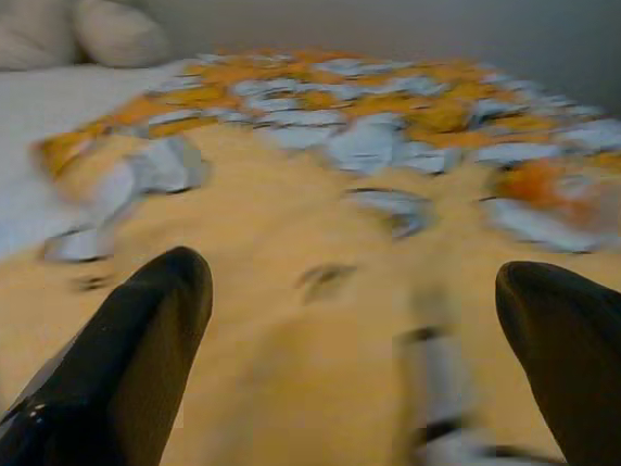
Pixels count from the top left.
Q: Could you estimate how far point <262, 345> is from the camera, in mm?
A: I'd say 183 mm.
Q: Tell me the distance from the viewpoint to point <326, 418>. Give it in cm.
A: The depth is 15.7 cm.
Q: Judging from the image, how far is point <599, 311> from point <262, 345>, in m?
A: It's about 0.134 m.
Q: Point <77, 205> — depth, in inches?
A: Estimated at 13.5 in.
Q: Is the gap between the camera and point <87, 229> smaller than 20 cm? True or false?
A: False
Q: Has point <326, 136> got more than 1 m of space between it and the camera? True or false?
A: False
